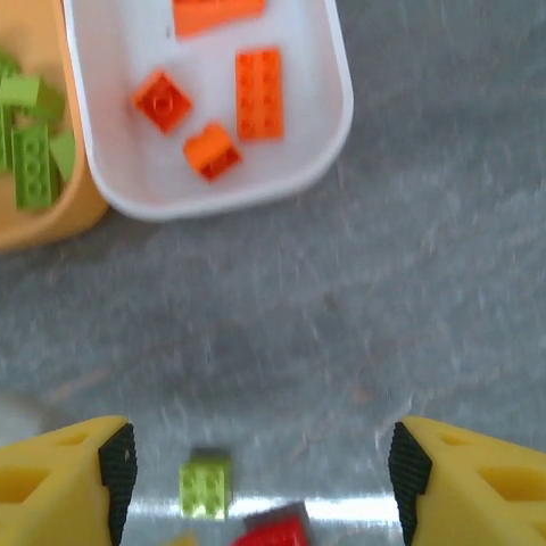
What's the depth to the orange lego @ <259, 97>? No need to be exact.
approx. 12 inches
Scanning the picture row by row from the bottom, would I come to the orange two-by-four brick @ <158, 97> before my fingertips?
no
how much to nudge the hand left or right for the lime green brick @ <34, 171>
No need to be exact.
7 inches left
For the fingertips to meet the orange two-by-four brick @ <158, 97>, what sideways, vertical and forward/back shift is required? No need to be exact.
3 inches left; 2 inches up; 10 inches forward
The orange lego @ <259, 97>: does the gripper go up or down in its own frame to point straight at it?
up
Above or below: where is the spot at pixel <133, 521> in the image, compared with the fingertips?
below
